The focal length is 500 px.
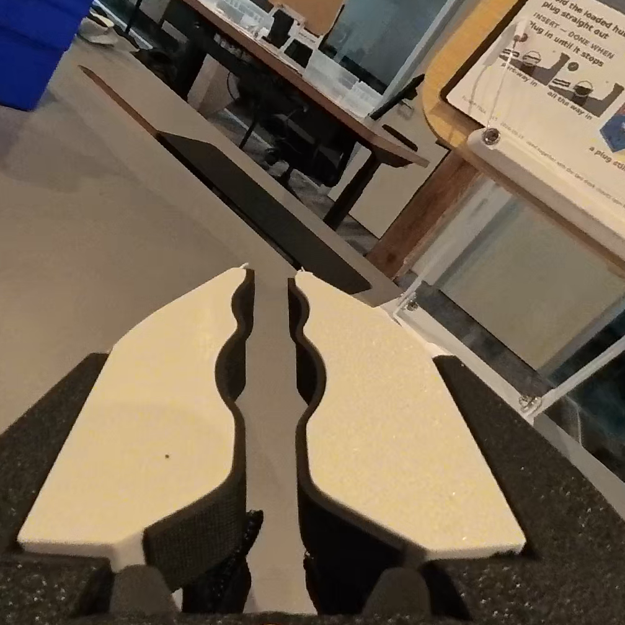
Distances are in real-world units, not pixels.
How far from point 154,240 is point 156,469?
268 millimetres

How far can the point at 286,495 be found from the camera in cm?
21.3

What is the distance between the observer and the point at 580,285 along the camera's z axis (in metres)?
3.525

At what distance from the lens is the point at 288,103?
5.855 feet

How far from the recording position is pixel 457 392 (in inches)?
3.48

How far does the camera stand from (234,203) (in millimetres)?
466

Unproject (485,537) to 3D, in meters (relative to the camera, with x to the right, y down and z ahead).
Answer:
(0.021, 0.029, 0.065)

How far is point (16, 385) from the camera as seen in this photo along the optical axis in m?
0.172

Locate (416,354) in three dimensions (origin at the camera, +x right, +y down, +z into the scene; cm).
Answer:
(1.9, 0.8, 9.7)

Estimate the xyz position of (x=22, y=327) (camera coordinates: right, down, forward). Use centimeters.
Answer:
(-11.9, 0.7, 19.3)

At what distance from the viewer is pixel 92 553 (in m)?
0.059

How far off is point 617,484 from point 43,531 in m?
0.544

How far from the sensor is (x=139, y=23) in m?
4.836

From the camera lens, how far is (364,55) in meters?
3.882
